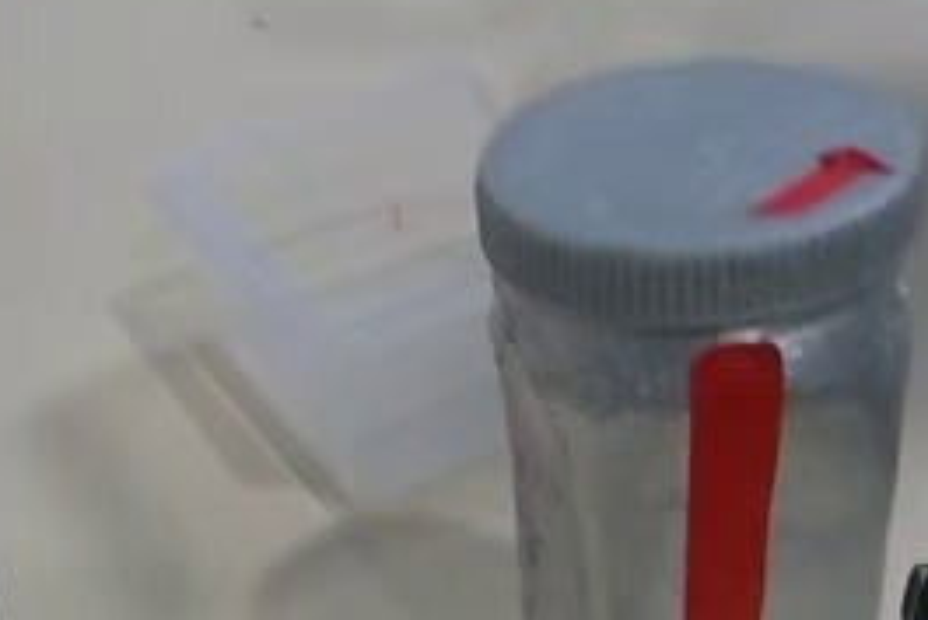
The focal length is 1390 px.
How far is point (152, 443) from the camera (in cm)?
31.9
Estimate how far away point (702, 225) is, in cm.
14.6
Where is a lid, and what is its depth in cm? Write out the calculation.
Pixel: (677, 194)
Opposite edges: (478, 194), (919, 194)
Size in pixels = 919 - 478 = 441 px
Physical size: about 4.8 cm
Depth = focal length * physical size / size in pixels = 1390 * 4.8 / 441 = 15.1 cm
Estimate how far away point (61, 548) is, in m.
0.294
